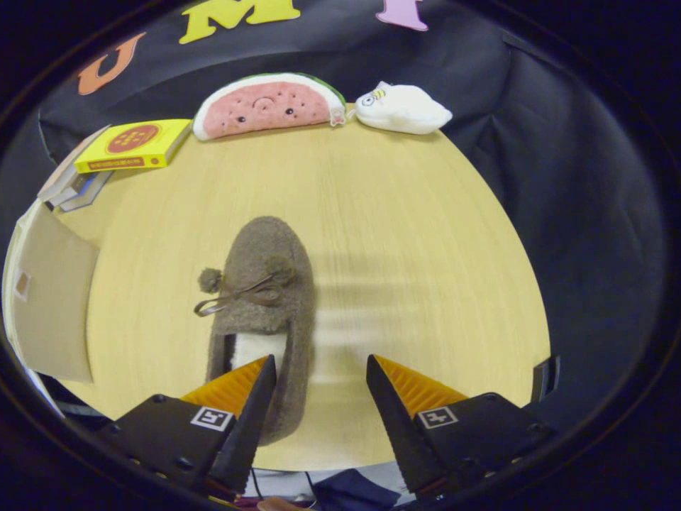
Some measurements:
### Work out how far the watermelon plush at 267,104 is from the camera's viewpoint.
312mm

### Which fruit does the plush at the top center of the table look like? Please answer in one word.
Watermelon

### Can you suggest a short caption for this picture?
Gripper reaching over a slipper

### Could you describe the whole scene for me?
A two-jawed gripper hovers over a pale wooden tabletop with a fuzzy brown slipper on it. Plush toys, books and a beige box sit around the edges. Behind them, dark fabric is decorated with colorful letters.

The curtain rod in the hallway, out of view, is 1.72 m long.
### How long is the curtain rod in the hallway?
The curtain rod in the hallway is 1.72 m long.

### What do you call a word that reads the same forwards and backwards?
A palindrome

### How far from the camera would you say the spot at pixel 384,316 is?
223mm

